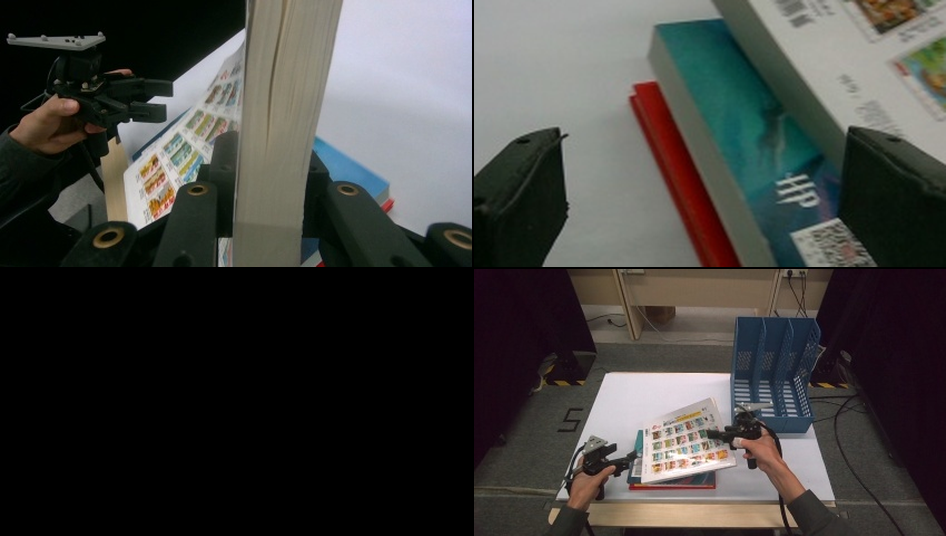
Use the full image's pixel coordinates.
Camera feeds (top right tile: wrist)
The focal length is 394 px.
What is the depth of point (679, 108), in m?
0.154
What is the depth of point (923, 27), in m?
0.148
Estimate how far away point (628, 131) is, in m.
0.185
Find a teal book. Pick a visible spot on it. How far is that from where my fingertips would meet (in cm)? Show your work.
Where the fingertips would meet: pixel (706, 148), depth ~ 11.4 cm
Teal book: pixel (742, 122), depth ~ 13.8 cm
Forward = object depth - fingertip depth = 13.8 - 11.4 = 2.4 cm
Right of the fingertips ~ 1.5 cm
Down from the fingertips ~ -0.7 cm
Straight-line distance = sqrt(forward**2 + right**2 + down**2) = sqrt(2.4**2 + 1.5**2 + (-0.7)**2) = 2.9 cm
